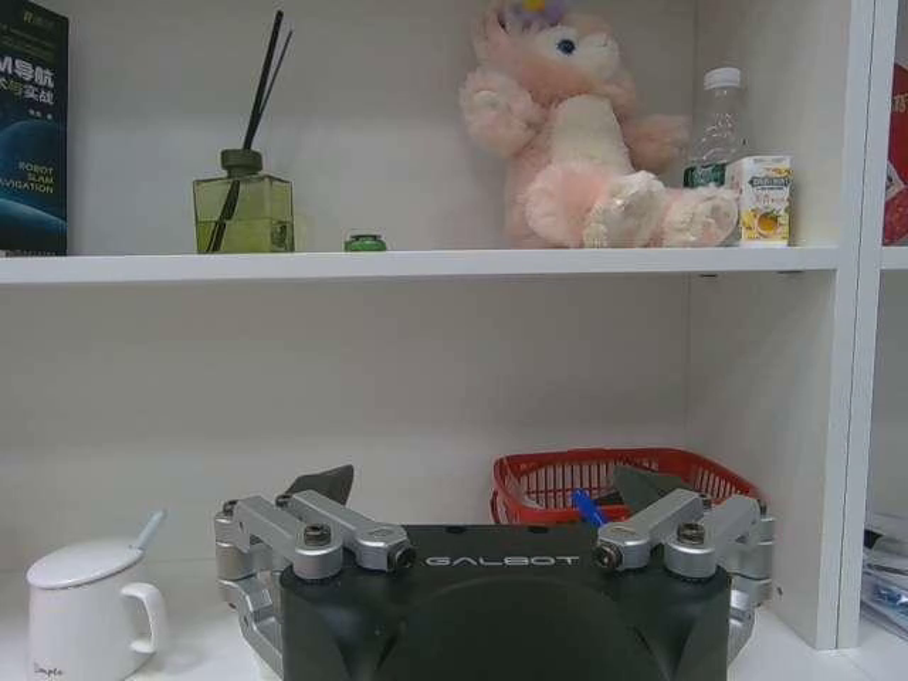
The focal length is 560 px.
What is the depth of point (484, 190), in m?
0.649
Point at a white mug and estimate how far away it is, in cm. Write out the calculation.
Pixel: (85, 603)
Edge pixels: (30, 597), (161, 595)
Span in the image = sqrt((161 - 30)^2 + (597 - 595)^2) = 131 px
Real span: about 9.9 cm
Depth = focal length * real span / span in the image = 560 * 9.9 / 131 = 42.3 cm
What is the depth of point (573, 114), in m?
0.525
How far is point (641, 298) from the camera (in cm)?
67.8
